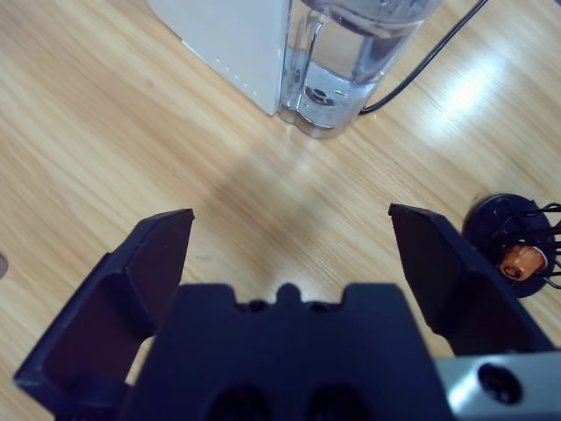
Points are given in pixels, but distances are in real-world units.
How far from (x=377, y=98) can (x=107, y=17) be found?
0.986 ft

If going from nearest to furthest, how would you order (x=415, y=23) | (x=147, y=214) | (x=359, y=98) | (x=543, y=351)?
(x=543, y=351) < (x=415, y=23) < (x=359, y=98) < (x=147, y=214)

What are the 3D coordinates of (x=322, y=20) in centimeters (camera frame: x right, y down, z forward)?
(2.0, -11.7, 14.9)

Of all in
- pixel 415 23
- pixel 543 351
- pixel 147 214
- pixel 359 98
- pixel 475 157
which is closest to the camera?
pixel 543 351

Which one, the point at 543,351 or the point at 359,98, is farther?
the point at 359,98

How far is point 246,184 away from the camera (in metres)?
0.262

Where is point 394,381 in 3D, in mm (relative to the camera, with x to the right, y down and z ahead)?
(17, 25, 41)

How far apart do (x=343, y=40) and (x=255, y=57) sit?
0.265ft

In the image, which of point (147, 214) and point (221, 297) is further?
point (147, 214)

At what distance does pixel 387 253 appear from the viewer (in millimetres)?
269

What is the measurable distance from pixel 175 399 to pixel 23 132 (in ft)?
1.102

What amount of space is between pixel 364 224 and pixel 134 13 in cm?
33.0

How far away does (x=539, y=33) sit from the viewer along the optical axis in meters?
0.324

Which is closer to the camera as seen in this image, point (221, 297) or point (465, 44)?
point (221, 297)

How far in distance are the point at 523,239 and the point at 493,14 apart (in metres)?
0.295

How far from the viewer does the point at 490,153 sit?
29.3 centimetres

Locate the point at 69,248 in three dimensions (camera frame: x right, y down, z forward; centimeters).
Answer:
(-20.1, 2.3, 23.7)

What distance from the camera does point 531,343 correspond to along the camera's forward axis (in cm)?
5.6

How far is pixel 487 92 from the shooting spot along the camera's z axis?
0.302 meters

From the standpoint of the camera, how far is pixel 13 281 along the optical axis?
0.228 m

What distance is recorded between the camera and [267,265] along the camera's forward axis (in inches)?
10.02

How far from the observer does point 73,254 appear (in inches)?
9.33

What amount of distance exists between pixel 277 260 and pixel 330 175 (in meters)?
0.104
